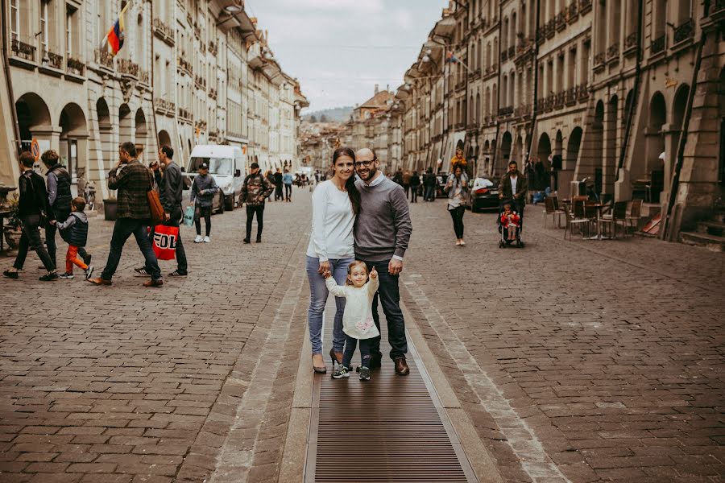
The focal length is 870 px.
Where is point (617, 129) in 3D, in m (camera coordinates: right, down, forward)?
(8.61, -3.79, 29.30)

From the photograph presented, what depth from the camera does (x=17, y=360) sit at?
736 centimetres

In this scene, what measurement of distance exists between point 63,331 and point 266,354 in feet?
7.06

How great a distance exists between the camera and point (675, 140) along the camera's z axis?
23.0m

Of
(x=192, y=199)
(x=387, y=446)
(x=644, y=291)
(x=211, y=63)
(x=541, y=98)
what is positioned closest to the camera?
(x=387, y=446)

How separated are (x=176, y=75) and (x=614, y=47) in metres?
27.1

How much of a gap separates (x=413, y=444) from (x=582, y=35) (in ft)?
105

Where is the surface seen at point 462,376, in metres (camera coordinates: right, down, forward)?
(0.85, 1.14, 7.33)

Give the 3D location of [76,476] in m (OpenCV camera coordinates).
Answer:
(-1.54, 1.26, 4.67)

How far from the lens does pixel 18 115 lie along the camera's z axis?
1159 inches

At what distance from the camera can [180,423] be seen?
5.69 metres

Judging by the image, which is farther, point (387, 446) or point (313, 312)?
point (313, 312)

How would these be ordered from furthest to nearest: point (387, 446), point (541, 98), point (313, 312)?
point (541, 98) > point (313, 312) > point (387, 446)

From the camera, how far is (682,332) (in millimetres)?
8891

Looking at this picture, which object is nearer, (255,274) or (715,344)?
(715,344)

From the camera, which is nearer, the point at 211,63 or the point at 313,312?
the point at 313,312

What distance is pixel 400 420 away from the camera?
5762 millimetres

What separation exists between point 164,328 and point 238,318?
104cm

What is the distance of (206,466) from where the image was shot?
4977mm

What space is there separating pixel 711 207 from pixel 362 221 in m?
15.9

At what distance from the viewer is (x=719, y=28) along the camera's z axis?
65.1 feet

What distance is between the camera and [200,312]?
9.97 meters

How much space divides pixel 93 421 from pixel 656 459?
11.5 ft
